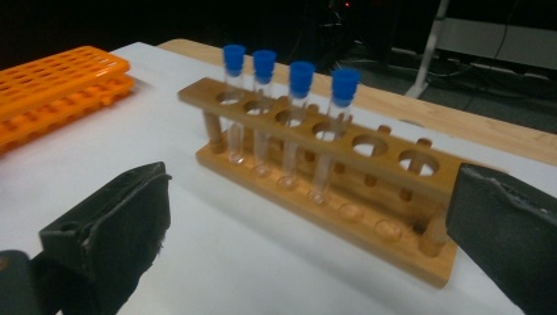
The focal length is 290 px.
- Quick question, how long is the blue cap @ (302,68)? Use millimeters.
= 22
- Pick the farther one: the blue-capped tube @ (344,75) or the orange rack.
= orange rack
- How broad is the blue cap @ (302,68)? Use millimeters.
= 15
